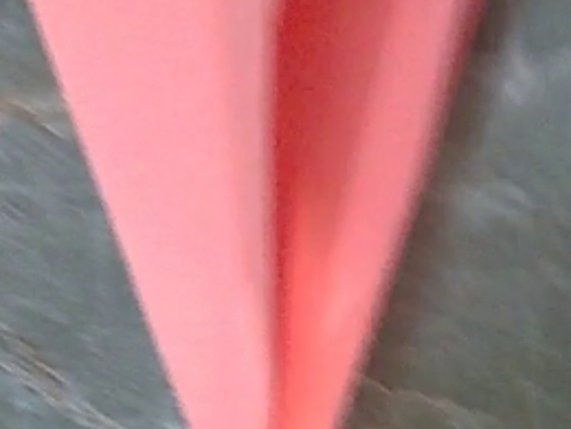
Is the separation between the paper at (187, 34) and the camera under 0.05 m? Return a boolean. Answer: false
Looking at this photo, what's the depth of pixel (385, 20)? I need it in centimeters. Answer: Roughly 9.7 cm from the viewpoint.
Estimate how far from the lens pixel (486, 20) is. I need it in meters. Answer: Looks like 0.096 m.
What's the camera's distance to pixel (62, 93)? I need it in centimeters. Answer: Around 12.6 cm.
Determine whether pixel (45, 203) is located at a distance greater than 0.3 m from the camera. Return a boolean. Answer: false
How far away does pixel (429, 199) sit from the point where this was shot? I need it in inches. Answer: It's 3.9 in away.
